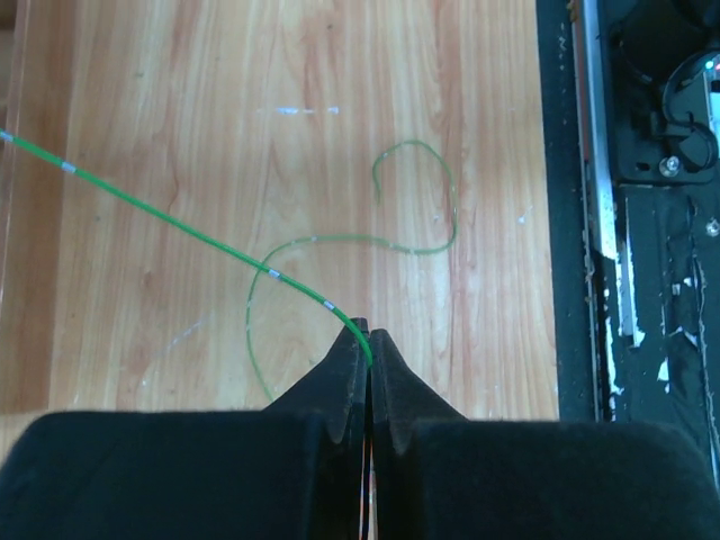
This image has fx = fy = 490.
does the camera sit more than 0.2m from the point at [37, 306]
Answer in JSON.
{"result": true}
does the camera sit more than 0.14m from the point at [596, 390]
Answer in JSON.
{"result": true}
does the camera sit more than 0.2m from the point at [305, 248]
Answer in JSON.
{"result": true}
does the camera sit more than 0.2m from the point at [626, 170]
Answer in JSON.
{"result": true}
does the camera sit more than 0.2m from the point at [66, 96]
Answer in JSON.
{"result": true}
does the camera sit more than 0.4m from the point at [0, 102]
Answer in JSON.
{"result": false}
